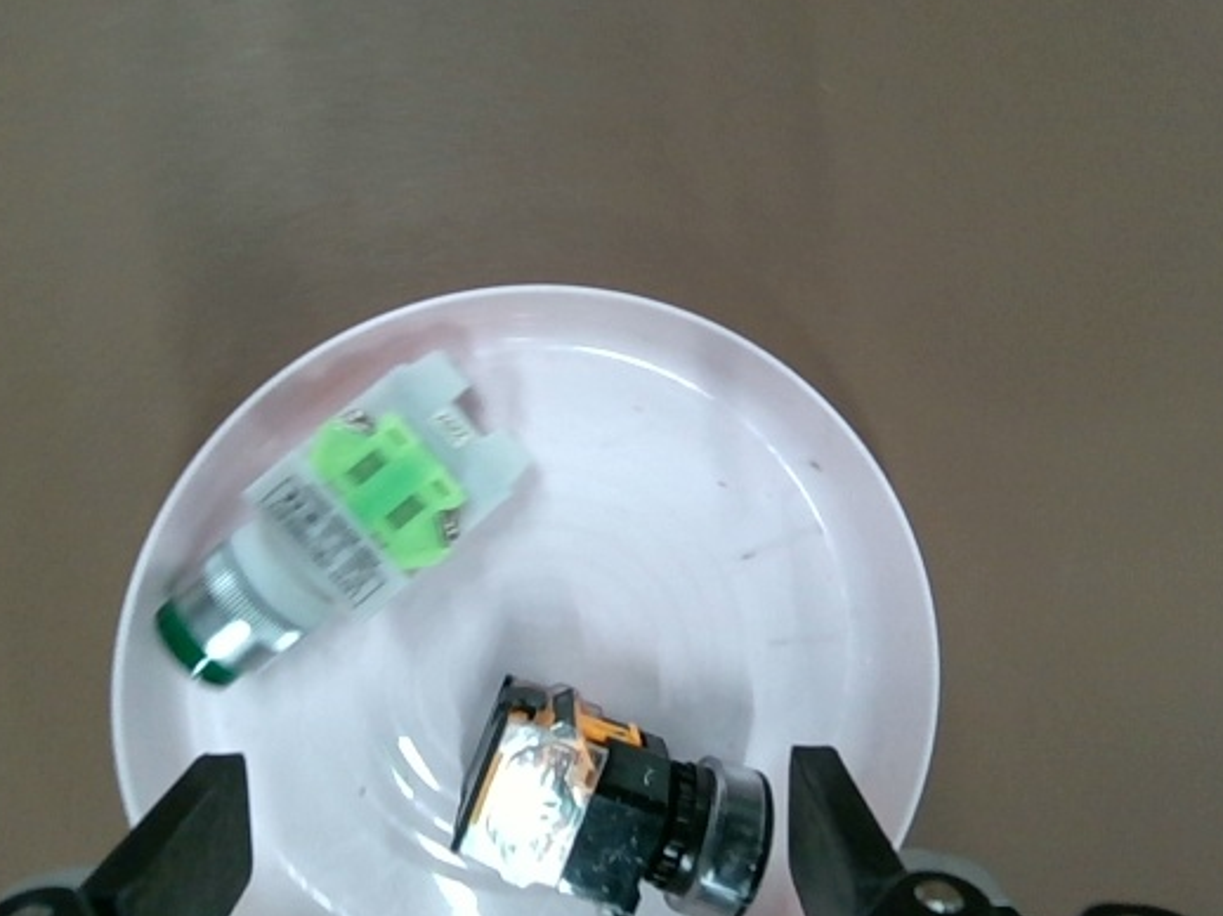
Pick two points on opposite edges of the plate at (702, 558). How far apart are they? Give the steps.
Physical span ~ 18.1 cm
Edges: (119, 633), (933, 633)
Span in the image = 933 - 119 = 814 px
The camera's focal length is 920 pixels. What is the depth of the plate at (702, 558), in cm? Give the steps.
Distance from the camera = focal length * physical span / span in the image = 920 * 18.1 / 814 = 20.5 cm
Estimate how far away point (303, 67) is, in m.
0.206
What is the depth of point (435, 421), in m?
0.192
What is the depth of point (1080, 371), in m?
0.229
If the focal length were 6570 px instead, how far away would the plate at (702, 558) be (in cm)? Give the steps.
Distance from the camera = focal length * physical span / span in the image = 6570 * 18.1 / 814 = 146.1 cm
